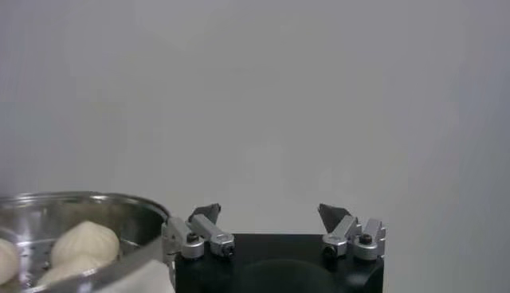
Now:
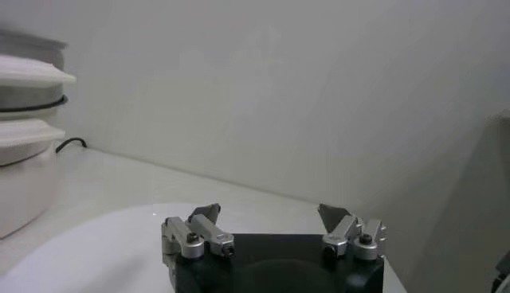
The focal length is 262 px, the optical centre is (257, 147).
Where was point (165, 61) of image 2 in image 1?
[257, 190]
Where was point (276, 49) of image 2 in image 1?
[377, 169]
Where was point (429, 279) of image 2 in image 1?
out of view
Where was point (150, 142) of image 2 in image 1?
hidden
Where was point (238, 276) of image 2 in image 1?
on the gripper
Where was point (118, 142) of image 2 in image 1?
hidden
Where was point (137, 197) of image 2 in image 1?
out of view
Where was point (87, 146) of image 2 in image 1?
hidden
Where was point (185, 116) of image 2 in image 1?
hidden
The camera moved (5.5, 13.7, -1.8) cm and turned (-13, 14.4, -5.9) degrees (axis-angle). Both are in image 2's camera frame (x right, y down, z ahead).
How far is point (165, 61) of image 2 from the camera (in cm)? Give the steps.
Match in image 1: (257, 190)
Lens distortion: small
Corrected for the turn = (257, 190) rotated by (13, -14.4, 5.9) degrees = (188, 127)
Parallax in y = 127 − 61 = 66 px
Pixels from centre = 127 − 147 = -20 px
Depth = (focal length × move down − pixels from centre × move ahead) / parallax = (262 × 13.7 − (-20) × (-1.8)) / 66 = (3589.4 − 36) / 66 = 3553.4 / 66 = 53.8 cm
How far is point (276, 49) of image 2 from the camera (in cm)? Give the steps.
Match in image 1: (377, 169)
Lens distortion: small
Corrected for the turn = (377, 169) rotated by (13, -14.4, 5.9) degrees = (305, 118)
Parallax in y = 118 − 49 = 69 px
Pixels from centre = 118 − 147 = -29 px
Depth = (focal length × move down − pixels from centre × move ahead) / parallax = (262 × 13.7 − (-29) × (-1.8)) / 69 = (3589.4 − 52.2) / 69 = 3537.2 / 69 = 51.3 cm
